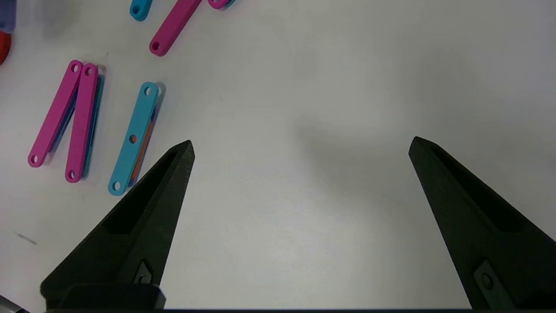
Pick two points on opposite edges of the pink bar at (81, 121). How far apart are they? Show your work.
True span ≈ 12.8 cm
Endpoints: (72, 182), (91, 64)
Apparent span = √((91 − 72)² + (182 − 64)²) = 120 px
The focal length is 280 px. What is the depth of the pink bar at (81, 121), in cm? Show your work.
Depth = focal length × true span ÷ apparent span = 280 × 12.8 ÷ 120 = 29.9 cm
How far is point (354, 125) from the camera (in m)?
0.239
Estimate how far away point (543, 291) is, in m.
0.064
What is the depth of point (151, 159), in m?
0.288
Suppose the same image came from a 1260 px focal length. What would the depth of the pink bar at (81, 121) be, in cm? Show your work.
Depth = focal length × true span ÷ apparent span = 1260 × 12.8 ÷ 120 = 134.4 cm
